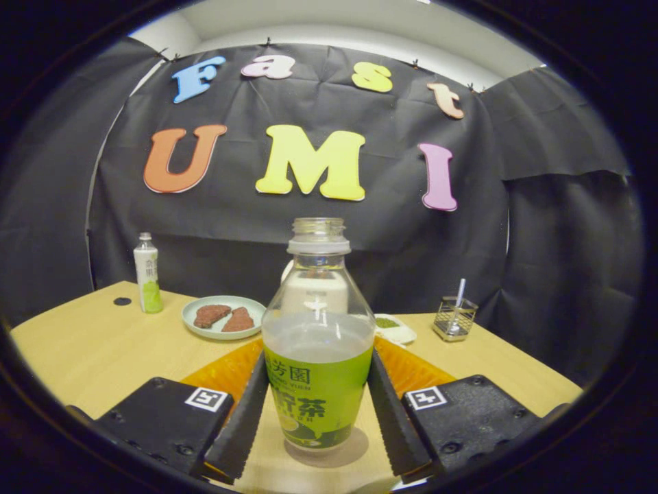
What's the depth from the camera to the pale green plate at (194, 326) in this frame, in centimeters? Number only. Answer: 33.8
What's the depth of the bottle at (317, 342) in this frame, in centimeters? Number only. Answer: 9.1
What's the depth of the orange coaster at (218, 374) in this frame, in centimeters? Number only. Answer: 8.5
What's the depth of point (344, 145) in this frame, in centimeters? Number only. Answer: 65.6
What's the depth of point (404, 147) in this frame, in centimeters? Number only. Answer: 68.5
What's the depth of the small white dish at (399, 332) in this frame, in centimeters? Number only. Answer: 45.1
